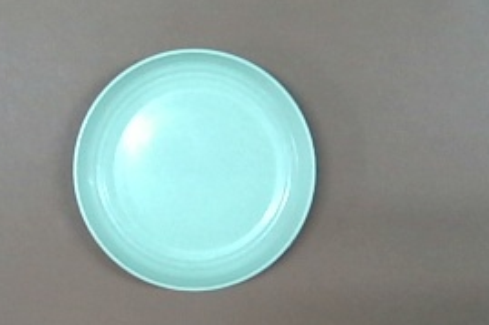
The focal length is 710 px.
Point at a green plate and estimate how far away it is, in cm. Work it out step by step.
Location: (195, 167)
Edges: (73, 170), (317, 170)
Size in pixels = 317 - 73 = 244 px
Real size ≈ 20.2 cm
Depth = focal length × real size / size in pixels = 710 × 20.2 / 244 = 58.8 cm
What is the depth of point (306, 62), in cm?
59.6
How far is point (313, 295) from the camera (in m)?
0.620
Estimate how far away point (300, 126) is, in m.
0.578
